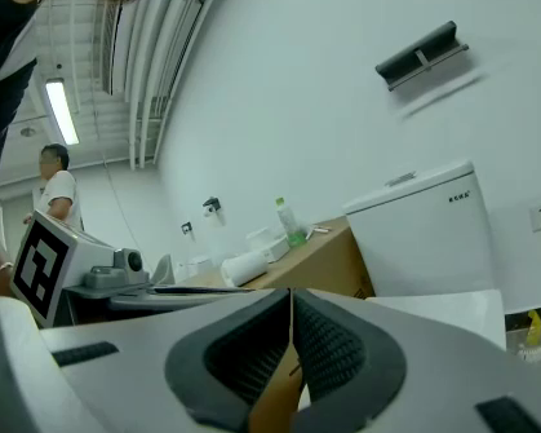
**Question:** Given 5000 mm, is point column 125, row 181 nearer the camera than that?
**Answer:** Yes.

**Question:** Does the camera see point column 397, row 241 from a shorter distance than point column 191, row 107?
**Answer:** Yes.

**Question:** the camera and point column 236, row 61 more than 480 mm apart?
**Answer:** Yes.

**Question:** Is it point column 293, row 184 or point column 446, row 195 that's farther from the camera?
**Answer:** Point column 293, row 184.

